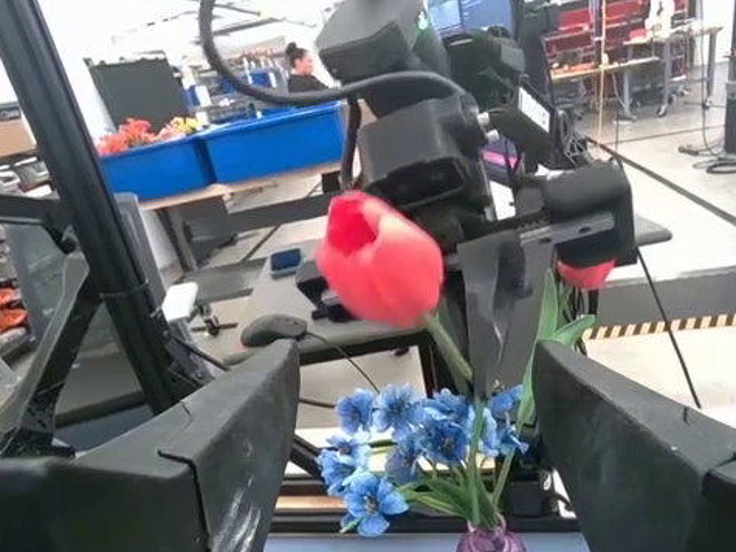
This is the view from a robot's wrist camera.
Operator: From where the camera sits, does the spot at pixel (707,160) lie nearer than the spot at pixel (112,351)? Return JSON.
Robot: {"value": false}
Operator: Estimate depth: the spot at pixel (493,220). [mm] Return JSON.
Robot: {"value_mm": 271}
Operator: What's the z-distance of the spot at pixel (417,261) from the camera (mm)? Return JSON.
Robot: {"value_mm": 152}
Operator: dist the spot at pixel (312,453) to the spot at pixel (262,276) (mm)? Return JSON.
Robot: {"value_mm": 713}
